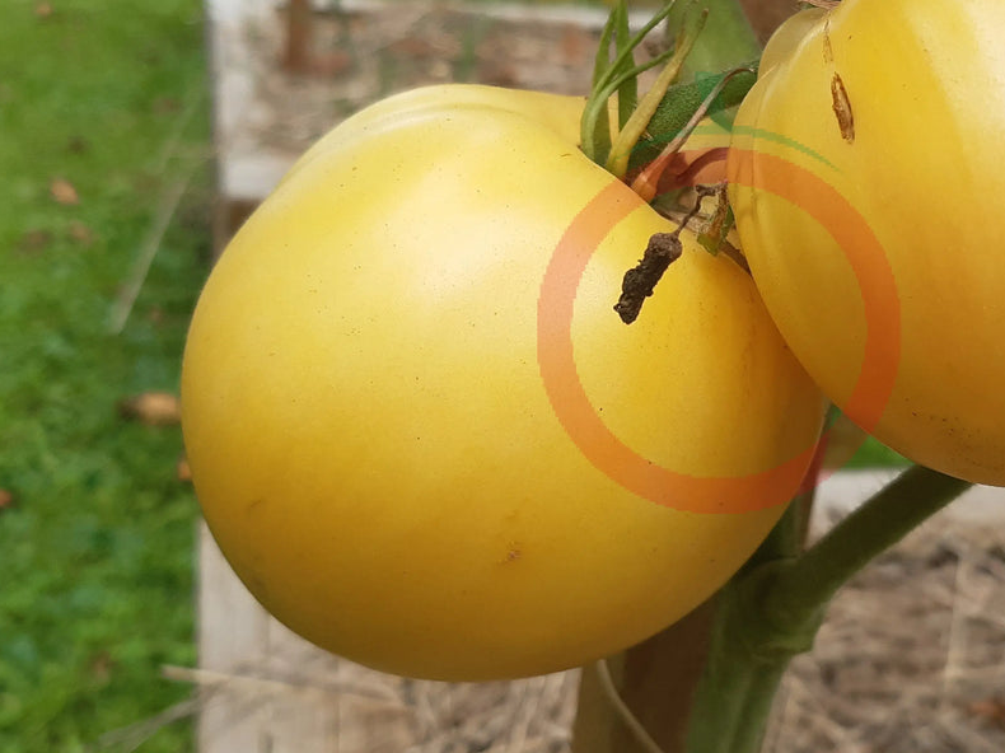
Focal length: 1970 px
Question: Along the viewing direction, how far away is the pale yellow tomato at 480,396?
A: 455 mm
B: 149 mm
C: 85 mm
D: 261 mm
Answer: D

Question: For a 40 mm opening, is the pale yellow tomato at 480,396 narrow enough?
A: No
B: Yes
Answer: A

